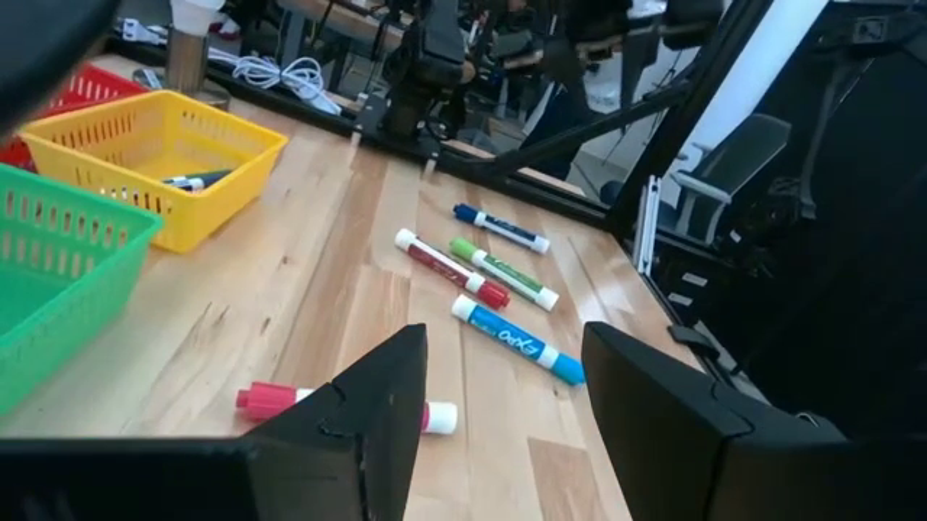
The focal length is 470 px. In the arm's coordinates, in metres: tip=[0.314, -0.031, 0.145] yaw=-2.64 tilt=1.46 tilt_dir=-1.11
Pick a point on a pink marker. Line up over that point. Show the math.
Pink marker: pixel (262, 400)
Where the gripper would land: below the picture
Offset right in the picture ≈ -0.075 m
Offset up in the picture ≈ 0.096 m
Picture right, in the arm's axes = (cos(yaw), sin(yaw)) = (cos(-2.64), sin(-2.64)) = (-0.877, -0.481)
Picture up, in the arm's axes = (-sin(yaw), cos(yaw)) = (0.481, -0.877)
Move = offset right × picture right + offset up × picture up = -0.075 × (-0.877, -0.481) + 0.096 × (0.481, -0.877) = (0.112, -0.048) m
New position = tip + move = (0.314, -0.031) + (0.112, -0.048) = (0.426, -0.079) m
Distance to move = √(0.112² + (-0.048)²) = 0.122 m
Lined up already (within 0.02 m)? 0.122 ≥ 0.02, so no
